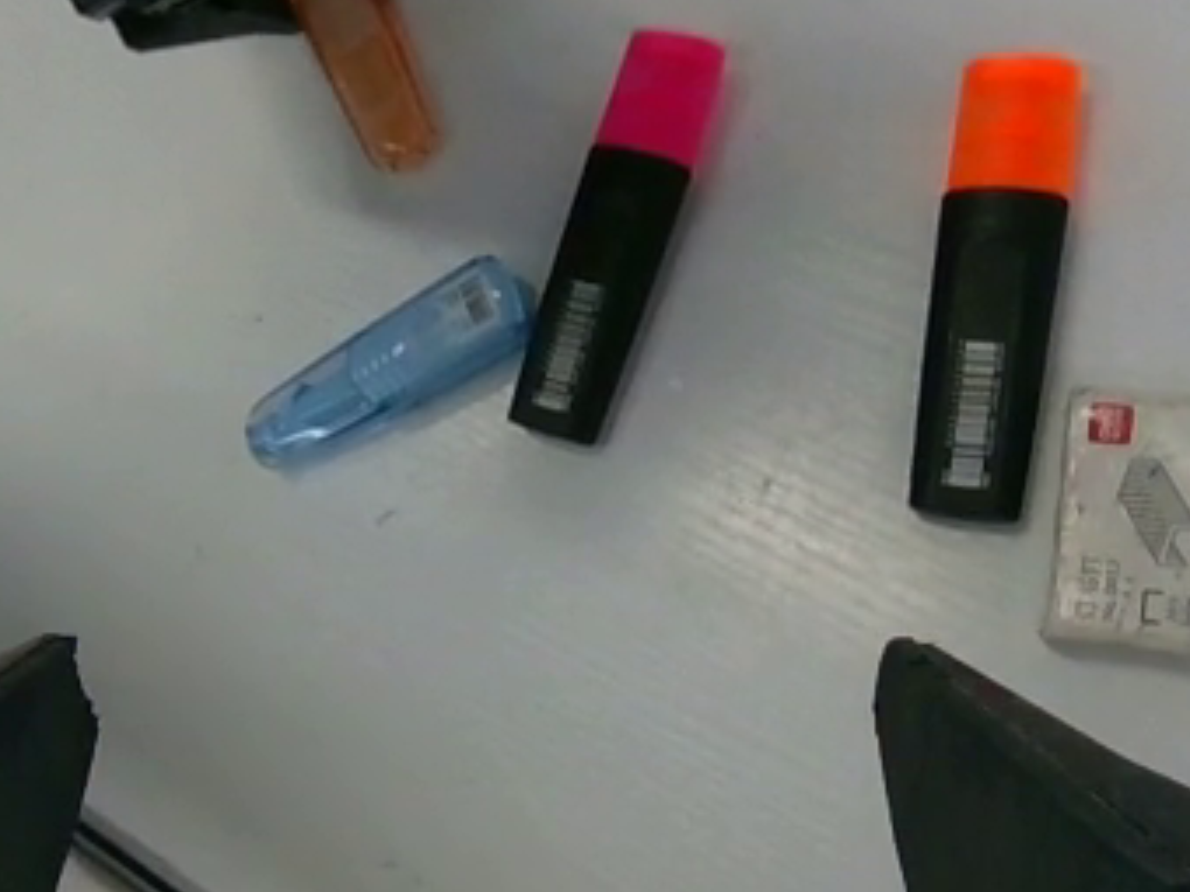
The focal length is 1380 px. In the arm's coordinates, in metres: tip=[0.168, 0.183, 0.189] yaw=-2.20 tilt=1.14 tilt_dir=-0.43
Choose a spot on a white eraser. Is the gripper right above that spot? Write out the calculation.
White eraser: at (1128, 519)
Going straight down, the gripper lands at: (812, 751)
Error right in the picture ≈ 0.069 m
Error up in the picture ≈ 0.044 m
Picture right, in the arm's axes = (cos(yaw), sin(yaw)) = (cos(-2.20), sin(-2.20)) = (-0.589, -0.808)
Picture up, in the arm's axes = (-sin(yaw), cos(yaw)) = (0.808, -0.589)
Move = error right × picture right + error up × picture up = 0.069 × (-0.589, -0.808) + 0.044 × (0.808, -0.589) = (-0.005, -0.082) m
Goal = tip + move = (0.168, 0.183) + (-0.005, -0.082) = (0.163, 0.101) m
Length of the move = √((-0.005)² + (-0.082)²) = 0.082 m
Lined up (within 0.02 m)? 0.082 ≥ 0.02, so no
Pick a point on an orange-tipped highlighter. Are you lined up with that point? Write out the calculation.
Orange-tipped highlighter: at (992, 285)
Going straight down, the gripper lands at: (812, 751)
Error right in the picture ≈ 0.046 m
Error up in the picture ≈ 0.098 m
Picture right, in the arm's axes = (cos(yaw), sin(yaw)) = (cos(-2.20), sin(-2.20)) = (-0.589, -0.808)
Picture up, in the arm's axes = (-sin(yaw), cos(yaw)) = (0.808, -0.589)
Move = error right × picture right + error up × picture up = 0.046 × (-0.589, -0.808) + 0.098 × (0.808, -0.589) = (0.052, -0.095) m
Goal = tip + move = (0.168, 0.183) + (0.052, -0.095) = (0.220, 0.088) m
Length of the move = √(0.052² + (-0.095)²) = 0.108 m
Lined up (within 0.02 m)? 0.108 ≥ 0.02, so no
